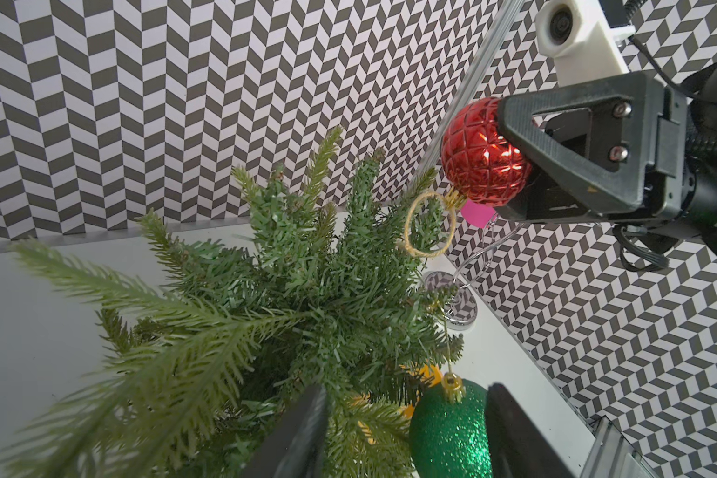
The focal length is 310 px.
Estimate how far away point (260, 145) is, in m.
0.566
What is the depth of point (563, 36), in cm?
20.3
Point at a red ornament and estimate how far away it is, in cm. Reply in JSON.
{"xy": [481, 150], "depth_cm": 15.5}
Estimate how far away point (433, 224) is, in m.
0.181
